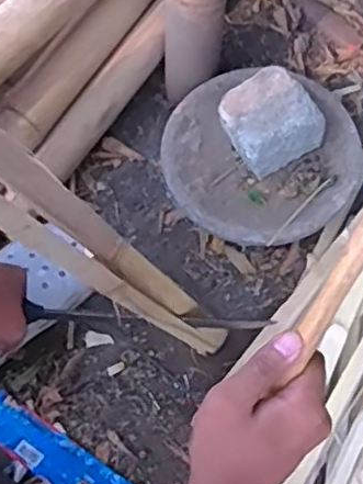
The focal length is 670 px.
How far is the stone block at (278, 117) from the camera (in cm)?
85.8
